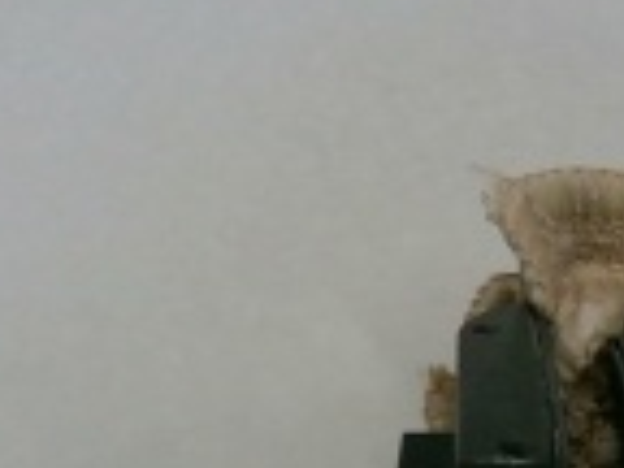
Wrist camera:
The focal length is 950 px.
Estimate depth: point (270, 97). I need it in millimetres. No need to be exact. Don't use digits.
two hundred millimetres
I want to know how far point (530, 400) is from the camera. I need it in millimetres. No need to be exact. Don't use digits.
eighty-one millimetres
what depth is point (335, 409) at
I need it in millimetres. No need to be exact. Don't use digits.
one hundred fifty-three millimetres
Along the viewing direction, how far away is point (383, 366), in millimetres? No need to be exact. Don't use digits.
one hundred fifty-five millimetres
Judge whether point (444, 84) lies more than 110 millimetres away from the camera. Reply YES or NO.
YES
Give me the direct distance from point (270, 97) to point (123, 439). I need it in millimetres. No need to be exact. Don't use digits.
seventy-six millimetres
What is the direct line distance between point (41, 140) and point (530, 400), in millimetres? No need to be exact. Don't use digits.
one hundred fifty-two millimetres
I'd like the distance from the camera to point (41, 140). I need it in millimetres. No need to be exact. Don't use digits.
two hundred ten millimetres
